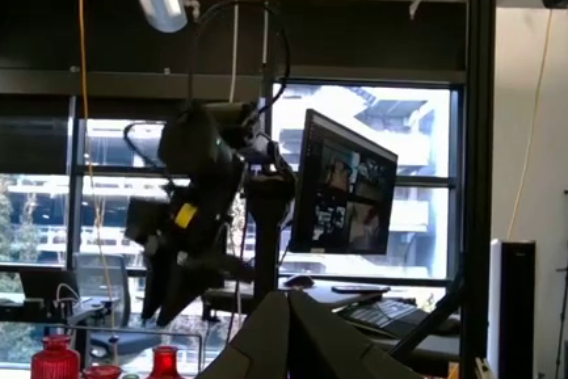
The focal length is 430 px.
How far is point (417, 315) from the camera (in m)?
1.26
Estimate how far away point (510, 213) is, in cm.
319.0
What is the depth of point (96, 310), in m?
2.20
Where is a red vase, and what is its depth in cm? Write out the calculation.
Location: (54, 365)
Endpoints: (32, 363), (79, 363)
Size in pixels = 79 - 32 = 47 px
True size: about 5.1 cm
Distance = focal length * true size / size in pixels = 430 * 5.1 / 47 = 46.7 cm
